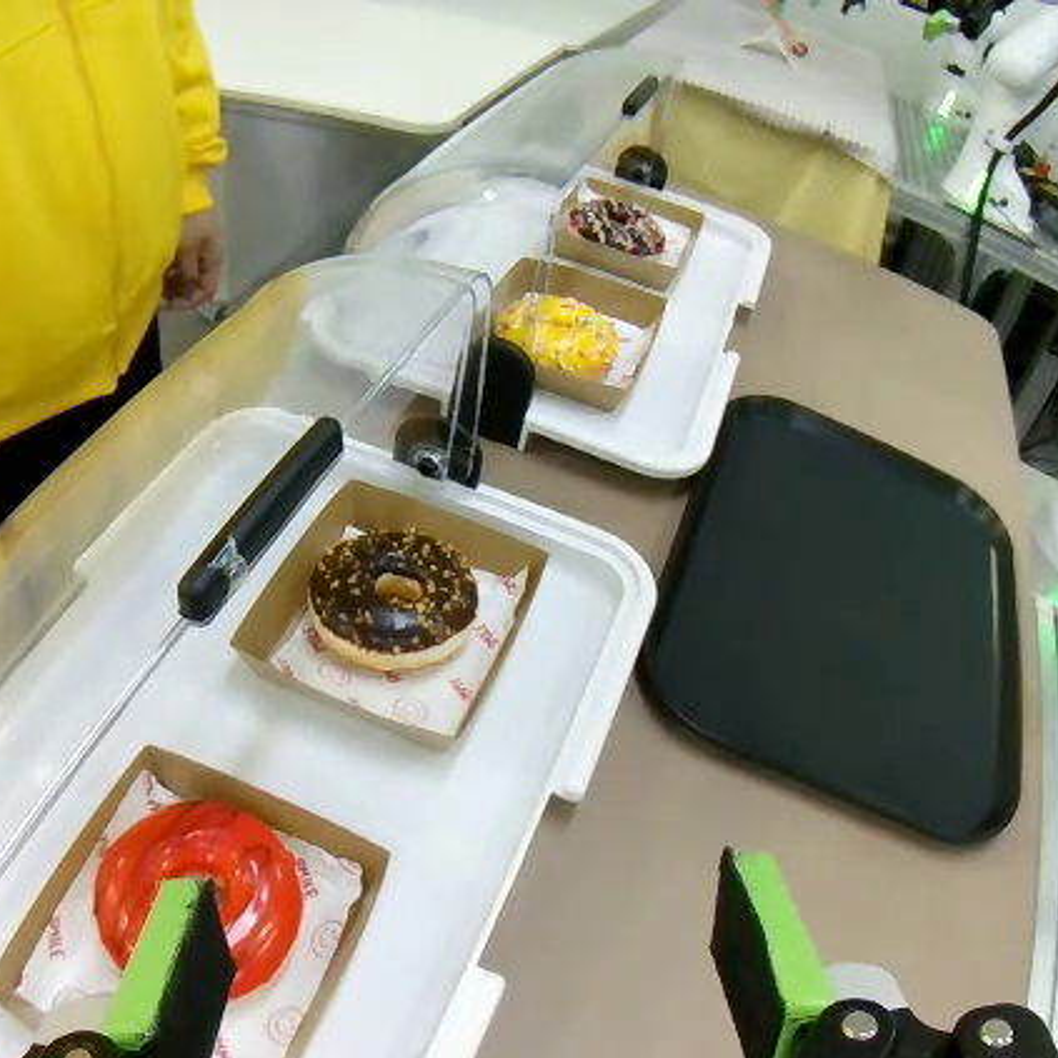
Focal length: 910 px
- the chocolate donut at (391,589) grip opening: 3.6 inches
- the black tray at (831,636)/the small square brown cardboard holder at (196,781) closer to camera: the small square brown cardboard holder
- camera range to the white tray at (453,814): 17.6 inches
